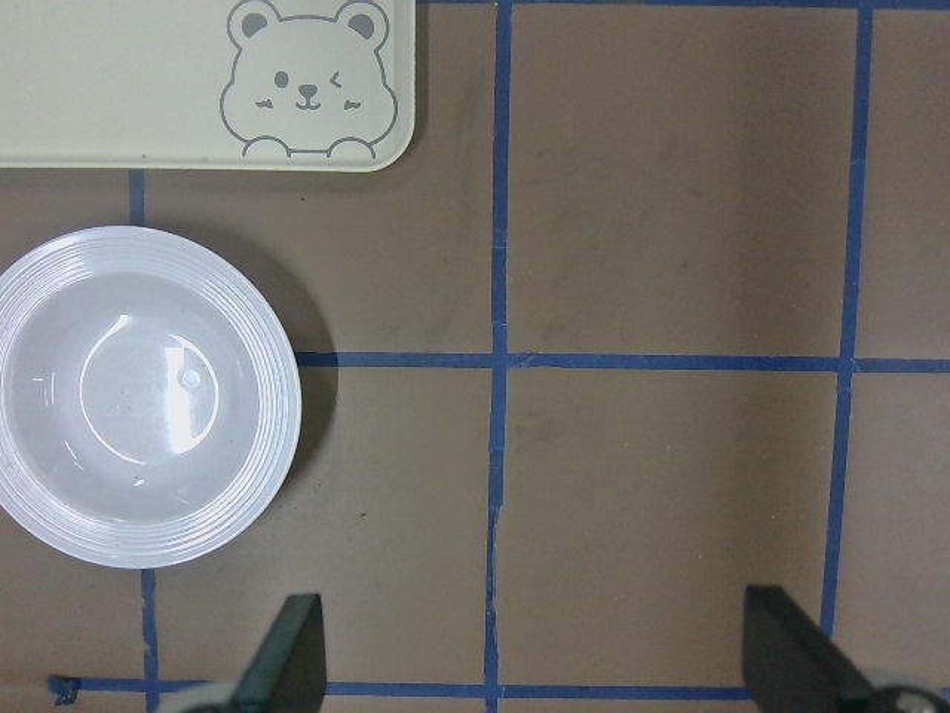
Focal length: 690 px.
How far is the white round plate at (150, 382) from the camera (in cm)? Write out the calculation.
Actual size ~ 22.0 cm
Edges: (150, 230), (150, 566)
Size in pixels = 566 - 230 = 336 px
Distance from the camera = focal length * actual size / size in pixels = 690 * 22.0 / 336 = 45.2 cm
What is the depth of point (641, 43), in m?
0.448
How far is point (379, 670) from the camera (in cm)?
49.0
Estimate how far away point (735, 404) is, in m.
0.472
